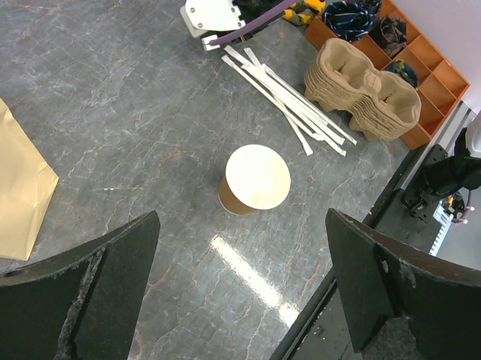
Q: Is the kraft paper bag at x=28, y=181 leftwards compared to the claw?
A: Yes
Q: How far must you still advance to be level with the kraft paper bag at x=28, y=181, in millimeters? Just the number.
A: 113
